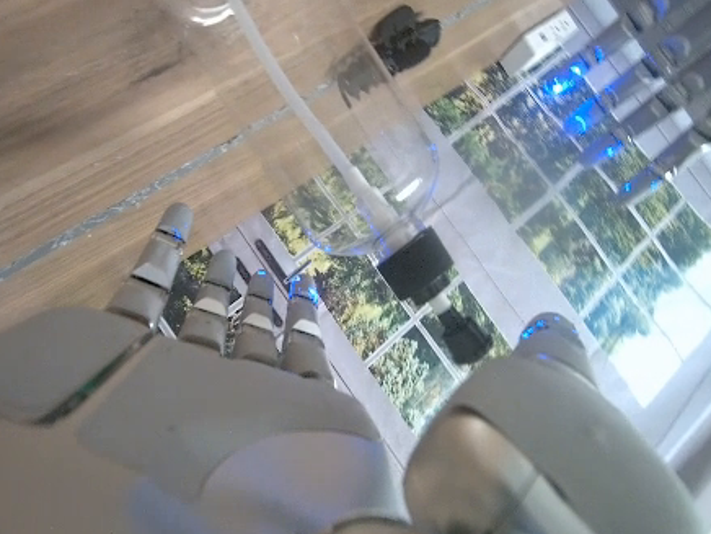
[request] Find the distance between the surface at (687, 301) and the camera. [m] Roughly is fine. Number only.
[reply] 0.81
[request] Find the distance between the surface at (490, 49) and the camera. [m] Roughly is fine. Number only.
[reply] 0.69
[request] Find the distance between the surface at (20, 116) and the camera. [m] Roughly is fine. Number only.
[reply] 0.16
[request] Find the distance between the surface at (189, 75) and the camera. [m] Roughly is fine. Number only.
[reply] 0.22
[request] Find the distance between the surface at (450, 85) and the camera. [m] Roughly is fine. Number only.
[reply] 0.73
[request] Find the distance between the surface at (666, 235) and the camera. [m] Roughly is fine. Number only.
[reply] 0.83
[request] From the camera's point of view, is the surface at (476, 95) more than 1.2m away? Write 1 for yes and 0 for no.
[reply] 0
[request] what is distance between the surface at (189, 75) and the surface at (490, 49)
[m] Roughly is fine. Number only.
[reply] 0.63
